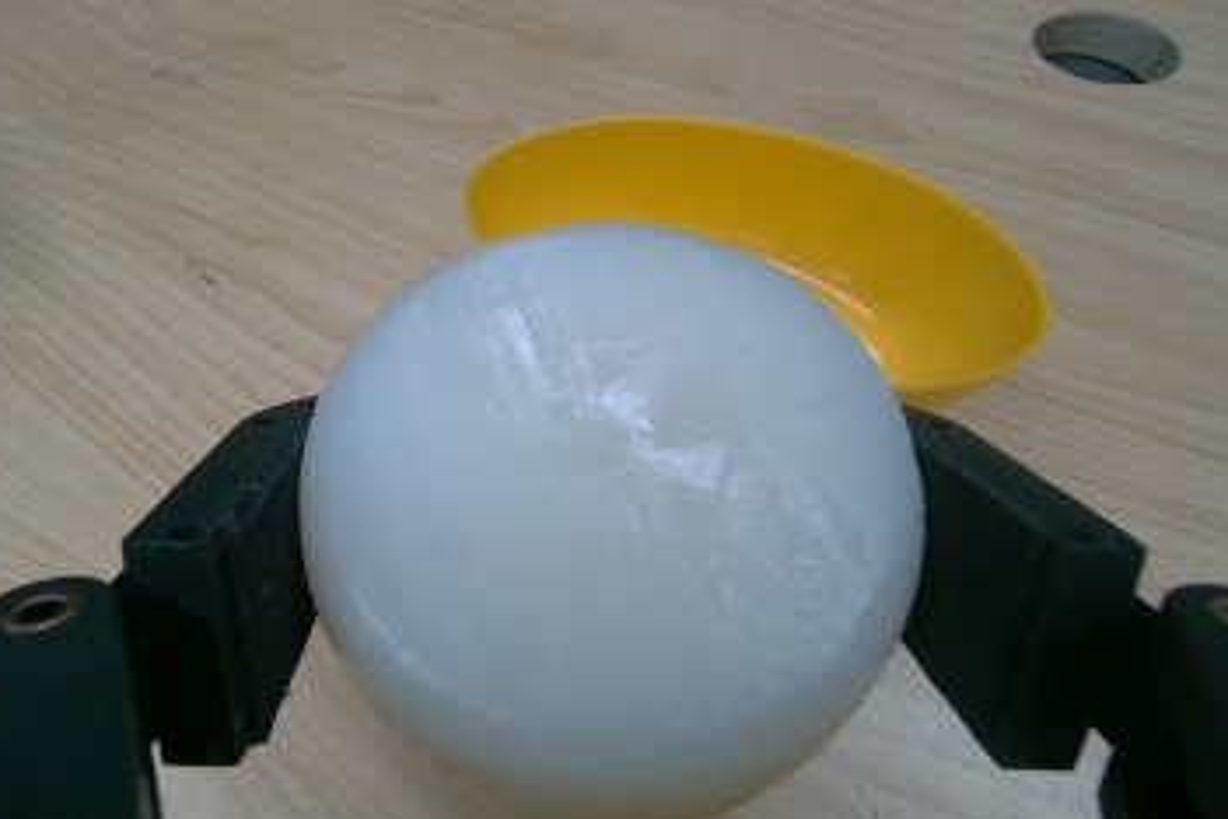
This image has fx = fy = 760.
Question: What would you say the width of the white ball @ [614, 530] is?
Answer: 0.061 meters

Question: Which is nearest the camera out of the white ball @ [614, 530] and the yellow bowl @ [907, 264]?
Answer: The white ball

